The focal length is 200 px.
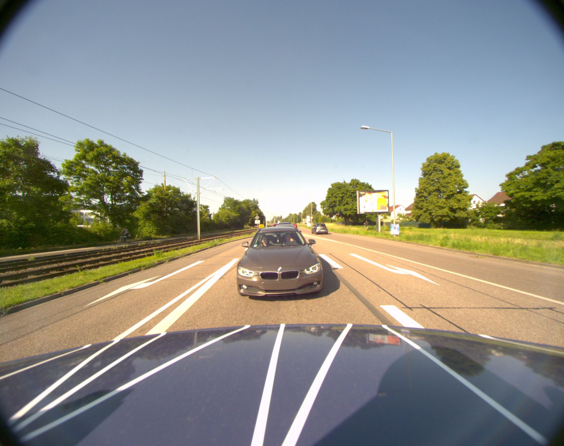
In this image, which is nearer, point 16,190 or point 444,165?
point 16,190

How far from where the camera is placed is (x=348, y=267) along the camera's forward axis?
730cm

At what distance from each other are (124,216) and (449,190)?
50.7m

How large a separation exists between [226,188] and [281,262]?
20133 mm

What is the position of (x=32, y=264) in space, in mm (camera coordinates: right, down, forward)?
(-13110, 2027, 10363)

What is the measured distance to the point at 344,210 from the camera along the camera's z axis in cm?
5797

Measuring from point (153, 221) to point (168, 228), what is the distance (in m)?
3.06

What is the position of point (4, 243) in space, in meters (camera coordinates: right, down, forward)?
(-20.64, 1.37, 14.69)

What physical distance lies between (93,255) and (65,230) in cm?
991

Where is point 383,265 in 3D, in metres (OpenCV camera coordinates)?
(3.87, 1.54, 7.62)

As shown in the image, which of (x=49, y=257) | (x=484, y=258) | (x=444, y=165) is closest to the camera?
(x=484, y=258)

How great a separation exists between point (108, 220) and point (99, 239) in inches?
180

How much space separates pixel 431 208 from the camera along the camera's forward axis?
1467 inches

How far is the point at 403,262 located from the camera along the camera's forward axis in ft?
26.7

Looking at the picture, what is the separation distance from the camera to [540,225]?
99.7ft

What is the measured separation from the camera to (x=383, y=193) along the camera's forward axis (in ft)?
79.0

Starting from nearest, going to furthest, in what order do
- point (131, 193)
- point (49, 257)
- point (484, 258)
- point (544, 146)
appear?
point (484, 258)
point (49, 257)
point (131, 193)
point (544, 146)

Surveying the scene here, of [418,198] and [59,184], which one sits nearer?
[59,184]

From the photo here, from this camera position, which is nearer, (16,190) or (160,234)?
(16,190)

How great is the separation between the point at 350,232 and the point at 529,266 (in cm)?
1918

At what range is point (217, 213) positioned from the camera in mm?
54779

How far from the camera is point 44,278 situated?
7.89 m

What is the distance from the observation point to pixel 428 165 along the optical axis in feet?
128
